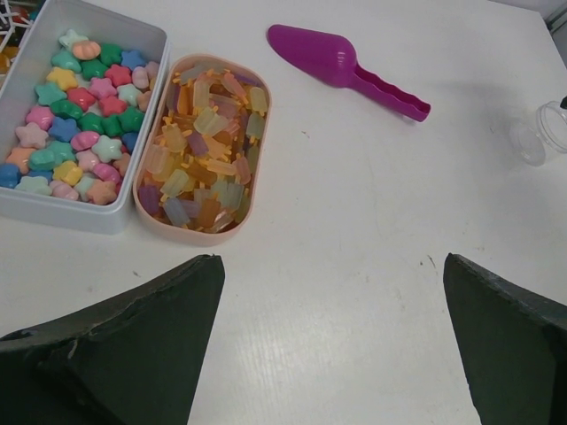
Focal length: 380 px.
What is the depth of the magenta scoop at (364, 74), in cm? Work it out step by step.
True size: about 23.2 cm
Edges: (270, 27), (430, 107)
Apparent size = sqrt((430 - 270)^2 + (107 - 27)^2) = 179 px
Depth = focal length * true size / apparent size = 380 * 23.2 / 179 = 49.3 cm
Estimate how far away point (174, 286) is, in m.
0.106
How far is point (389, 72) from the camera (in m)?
0.553
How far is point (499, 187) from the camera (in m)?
0.567
